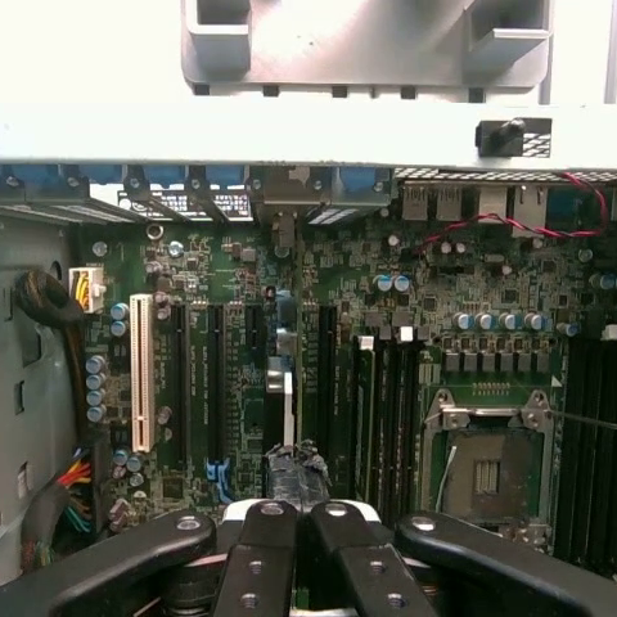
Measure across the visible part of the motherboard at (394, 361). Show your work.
Real size: about 29.3 cm
Edges: (85, 340), (600, 376)
Size in pixels = sqrt((600 - 85)^2 + (376 - 340)^2) = 516 px
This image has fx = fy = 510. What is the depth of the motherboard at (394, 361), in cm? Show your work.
Distance = focal length * real size / size in pixels = 510 * 29.3 / 516 = 29.0 cm
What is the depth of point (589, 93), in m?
0.29
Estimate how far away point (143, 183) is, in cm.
16.8
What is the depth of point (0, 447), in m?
0.21
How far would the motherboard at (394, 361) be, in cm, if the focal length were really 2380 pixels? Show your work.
Distance = focal length * real size / size in pixels = 2380 * 29.3 / 516 = 135.1 cm
